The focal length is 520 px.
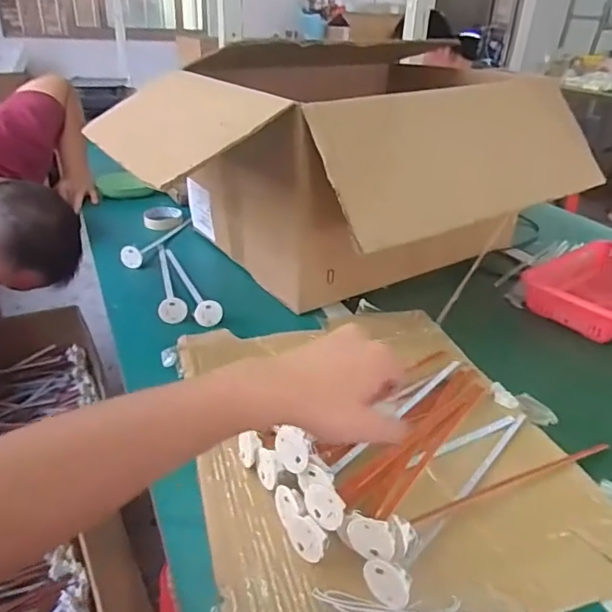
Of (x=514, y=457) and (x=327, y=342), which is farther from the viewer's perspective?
(x=514, y=457)

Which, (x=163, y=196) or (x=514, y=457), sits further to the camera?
(x=163, y=196)

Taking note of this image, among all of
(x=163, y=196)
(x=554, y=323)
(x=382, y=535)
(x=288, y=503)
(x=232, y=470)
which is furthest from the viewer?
(x=163, y=196)

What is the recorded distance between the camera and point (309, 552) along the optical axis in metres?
0.43

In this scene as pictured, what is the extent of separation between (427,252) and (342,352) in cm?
53.8

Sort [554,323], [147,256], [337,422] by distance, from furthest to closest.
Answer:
[147,256] > [554,323] > [337,422]

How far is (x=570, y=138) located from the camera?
2.637 feet

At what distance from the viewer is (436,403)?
0.59m

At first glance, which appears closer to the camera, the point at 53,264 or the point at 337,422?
the point at 337,422

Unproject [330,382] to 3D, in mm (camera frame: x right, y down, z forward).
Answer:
(17, 54, 369)

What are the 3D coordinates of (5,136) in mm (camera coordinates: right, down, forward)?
(-636, -358, 1106)

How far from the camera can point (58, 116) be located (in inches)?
48.87

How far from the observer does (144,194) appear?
132.0 cm

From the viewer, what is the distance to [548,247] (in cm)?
108.7

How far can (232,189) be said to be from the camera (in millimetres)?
865

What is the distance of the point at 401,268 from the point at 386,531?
525mm

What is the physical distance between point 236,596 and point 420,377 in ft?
1.06

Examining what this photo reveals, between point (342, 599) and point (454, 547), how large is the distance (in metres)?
0.11

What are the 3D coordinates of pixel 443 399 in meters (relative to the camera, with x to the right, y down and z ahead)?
(0.158, 0.107, 0.601)

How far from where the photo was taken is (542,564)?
438 mm

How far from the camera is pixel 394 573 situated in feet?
1.29

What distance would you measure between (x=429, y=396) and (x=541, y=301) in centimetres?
34.1

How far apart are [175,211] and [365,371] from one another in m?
0.89
